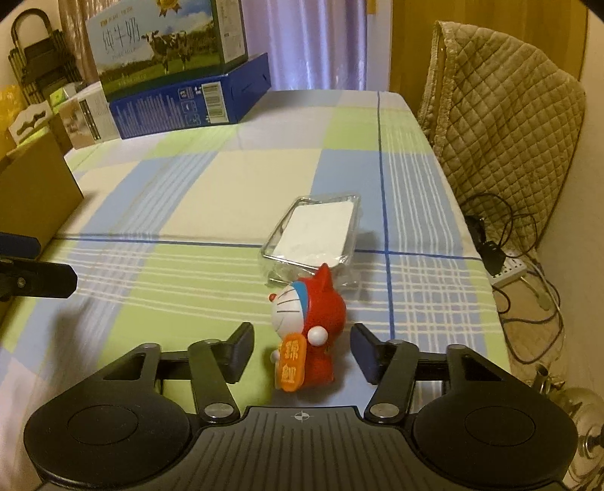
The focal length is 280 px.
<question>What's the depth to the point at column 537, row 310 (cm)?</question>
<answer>49.2 centimeters</answer>
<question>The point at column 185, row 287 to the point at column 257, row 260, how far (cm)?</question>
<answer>6.5 centimeters</answer>
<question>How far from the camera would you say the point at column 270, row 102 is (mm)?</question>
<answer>486 millimeters</answer>
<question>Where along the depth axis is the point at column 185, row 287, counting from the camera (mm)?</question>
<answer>220 millimeters</answer>
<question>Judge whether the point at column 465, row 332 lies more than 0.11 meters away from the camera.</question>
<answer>Yes</answer>
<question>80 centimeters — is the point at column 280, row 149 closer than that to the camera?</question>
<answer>Yes</answer>
